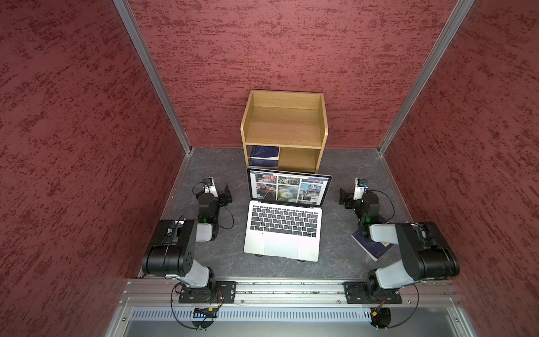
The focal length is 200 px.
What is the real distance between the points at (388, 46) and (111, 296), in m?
1.40
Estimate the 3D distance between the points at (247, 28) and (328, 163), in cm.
76.2
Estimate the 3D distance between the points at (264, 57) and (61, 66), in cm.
63.7
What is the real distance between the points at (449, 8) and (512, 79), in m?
0.36
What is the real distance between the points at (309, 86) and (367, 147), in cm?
56.8
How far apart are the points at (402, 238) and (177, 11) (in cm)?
102.2
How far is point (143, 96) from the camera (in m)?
0.86
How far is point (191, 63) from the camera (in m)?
0.88
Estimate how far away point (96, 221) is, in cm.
63.5
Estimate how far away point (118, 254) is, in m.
0.72
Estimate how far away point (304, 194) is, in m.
0.79
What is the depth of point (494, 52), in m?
0.63
